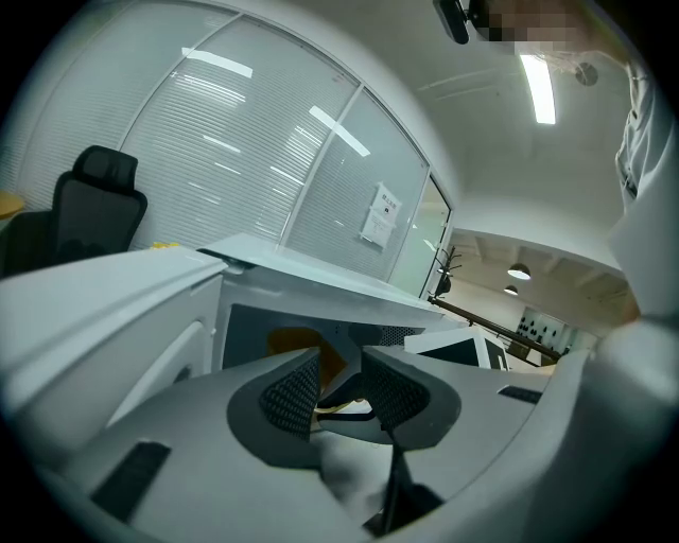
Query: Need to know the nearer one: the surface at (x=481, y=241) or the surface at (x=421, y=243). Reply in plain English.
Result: The surface at (x=421, y=243) is closest.
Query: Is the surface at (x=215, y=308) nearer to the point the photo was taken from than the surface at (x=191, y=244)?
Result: yes
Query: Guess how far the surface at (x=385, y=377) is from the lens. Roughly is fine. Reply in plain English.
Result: 68 mm, roughly.
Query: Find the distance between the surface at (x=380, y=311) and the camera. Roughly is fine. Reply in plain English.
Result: Around 172 mm.
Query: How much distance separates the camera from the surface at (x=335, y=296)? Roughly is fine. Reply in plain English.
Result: Around 139 mm.
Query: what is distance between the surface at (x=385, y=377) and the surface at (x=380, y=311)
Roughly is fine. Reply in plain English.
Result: 107 mm
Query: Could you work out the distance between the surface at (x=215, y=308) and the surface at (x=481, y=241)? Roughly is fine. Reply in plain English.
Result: About 4022 mm apart.
